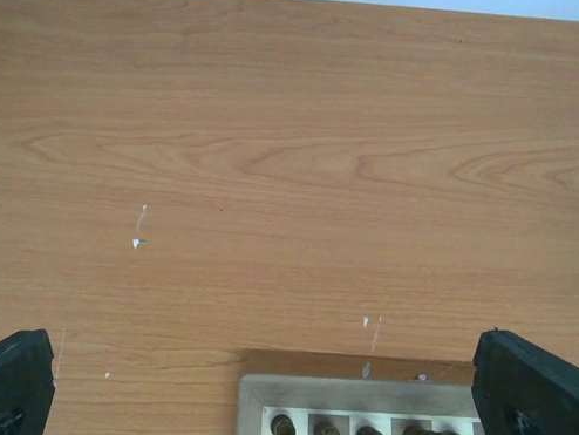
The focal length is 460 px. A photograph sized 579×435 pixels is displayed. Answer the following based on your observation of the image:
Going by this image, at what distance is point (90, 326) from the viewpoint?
14.32 inches

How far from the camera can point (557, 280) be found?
16.58 inches

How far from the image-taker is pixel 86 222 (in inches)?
15.29

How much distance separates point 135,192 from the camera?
0.40 metres

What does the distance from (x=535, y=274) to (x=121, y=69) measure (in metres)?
0.43

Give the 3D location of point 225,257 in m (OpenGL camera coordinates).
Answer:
(-0.055, -0.034, -0.394)

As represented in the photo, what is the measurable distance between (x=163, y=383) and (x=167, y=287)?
0.245ft

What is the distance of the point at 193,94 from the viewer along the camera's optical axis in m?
0.44

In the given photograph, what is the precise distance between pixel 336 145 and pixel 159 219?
0.18 m

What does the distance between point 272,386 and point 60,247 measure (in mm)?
210

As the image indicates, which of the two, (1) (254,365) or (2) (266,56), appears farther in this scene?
(2) (266,56)

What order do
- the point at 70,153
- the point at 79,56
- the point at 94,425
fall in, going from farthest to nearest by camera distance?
1. the point at 79,56
2. the point at 70,153
3. the point at 94,425

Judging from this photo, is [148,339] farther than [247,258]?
No

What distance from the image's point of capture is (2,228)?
37.8cm

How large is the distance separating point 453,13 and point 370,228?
0.895ft

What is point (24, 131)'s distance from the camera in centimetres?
40.7

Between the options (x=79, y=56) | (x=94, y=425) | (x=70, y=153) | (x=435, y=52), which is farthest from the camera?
(x=435, y=52)

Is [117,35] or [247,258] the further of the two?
[117,35]

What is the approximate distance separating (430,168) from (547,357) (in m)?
0.38

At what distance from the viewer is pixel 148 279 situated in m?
0.38

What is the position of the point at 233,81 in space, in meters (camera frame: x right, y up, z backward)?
(-0.056, 0.135, -0.448)

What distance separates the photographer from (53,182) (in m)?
0.40

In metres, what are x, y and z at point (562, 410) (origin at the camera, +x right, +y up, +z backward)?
(0.041, -0.029, -0.073)
